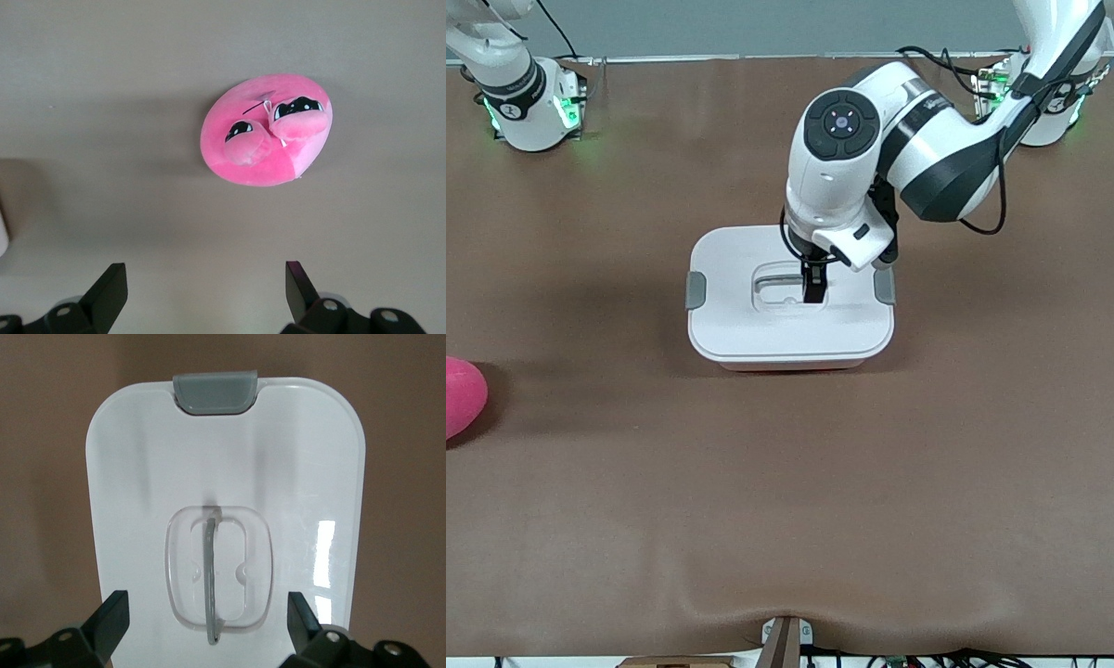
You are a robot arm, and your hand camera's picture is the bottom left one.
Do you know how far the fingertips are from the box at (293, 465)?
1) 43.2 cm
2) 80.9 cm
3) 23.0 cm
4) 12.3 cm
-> 4) 12.3 cm
